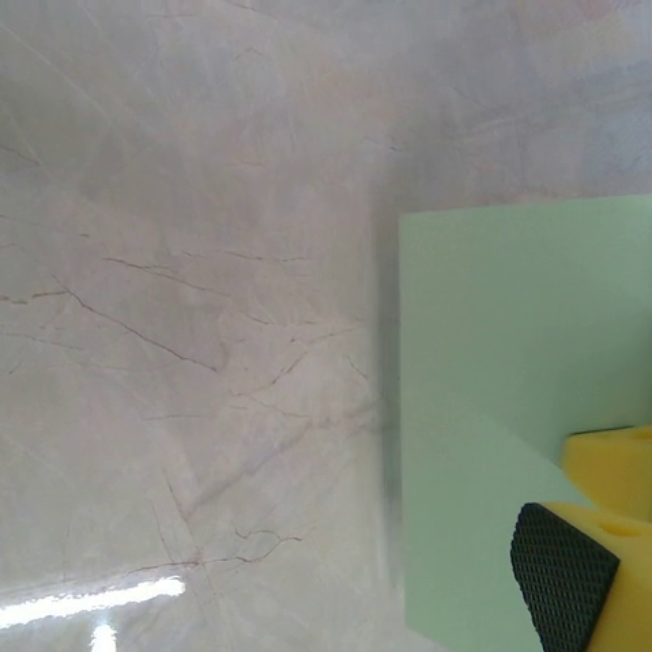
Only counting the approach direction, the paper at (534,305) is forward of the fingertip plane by 11.6 centimeters.
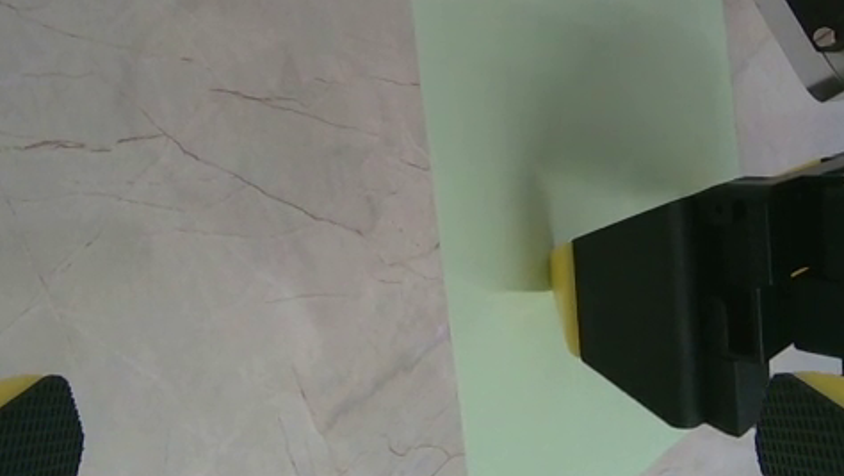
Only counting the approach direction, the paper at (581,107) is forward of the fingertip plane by 16.3 centimeters.
